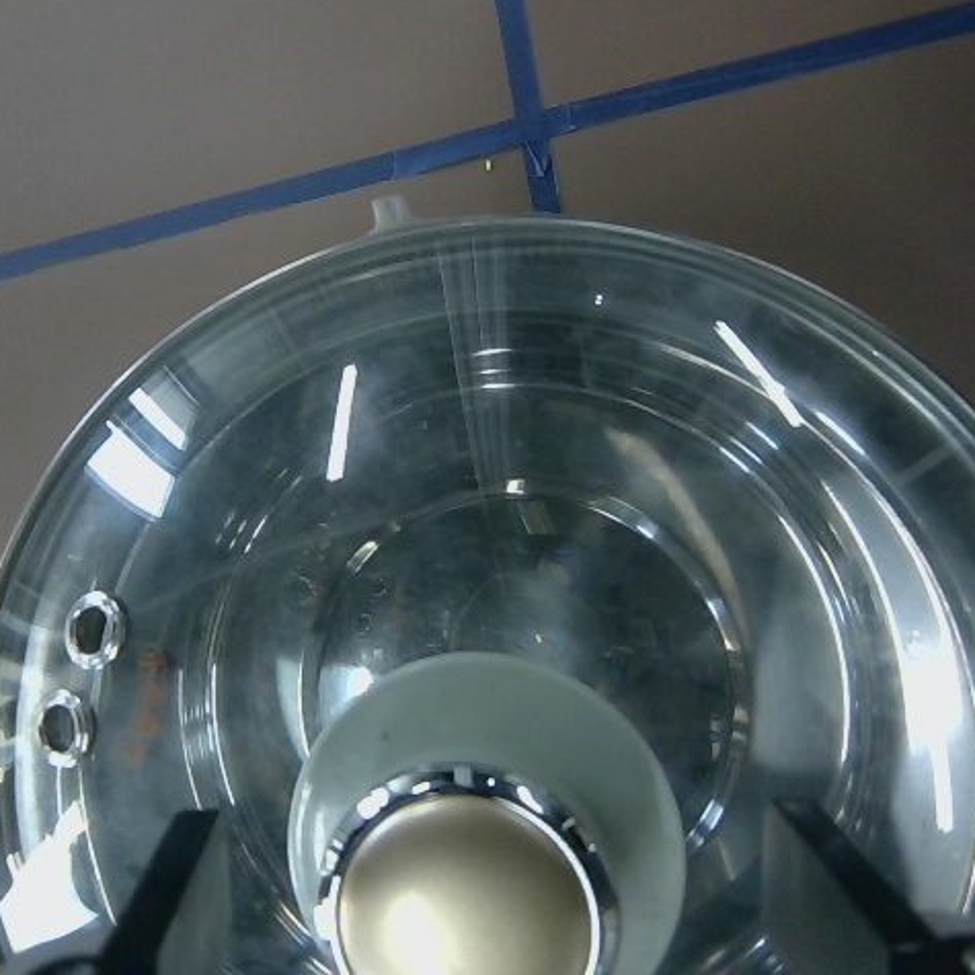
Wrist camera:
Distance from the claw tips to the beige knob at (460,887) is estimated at 0.023 m.
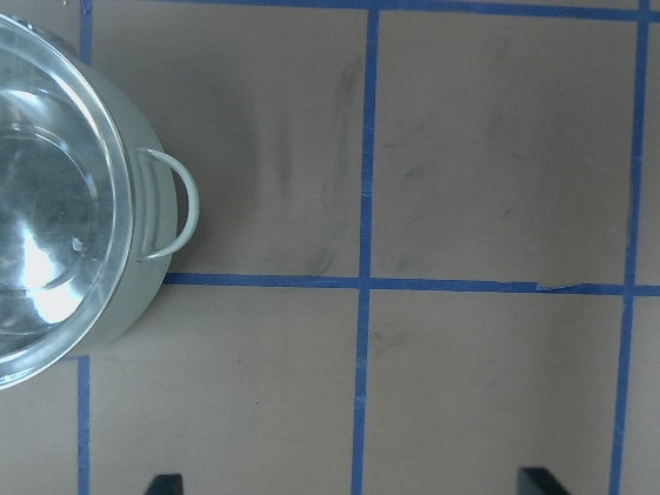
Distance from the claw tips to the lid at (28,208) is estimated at 0.366 m.
